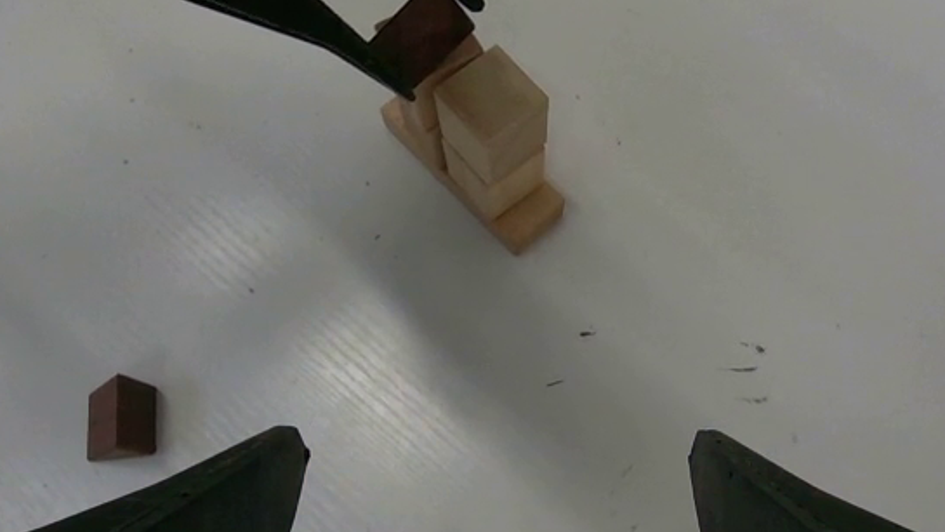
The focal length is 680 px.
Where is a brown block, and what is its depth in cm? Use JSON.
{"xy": [125, 404], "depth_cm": 27.2}
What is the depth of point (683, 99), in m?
0.32
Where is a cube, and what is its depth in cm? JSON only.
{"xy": [492, 197], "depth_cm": 27.1}
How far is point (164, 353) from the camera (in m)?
0.29
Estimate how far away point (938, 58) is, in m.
0.32
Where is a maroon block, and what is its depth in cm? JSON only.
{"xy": [429, 26], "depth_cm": 21.8}
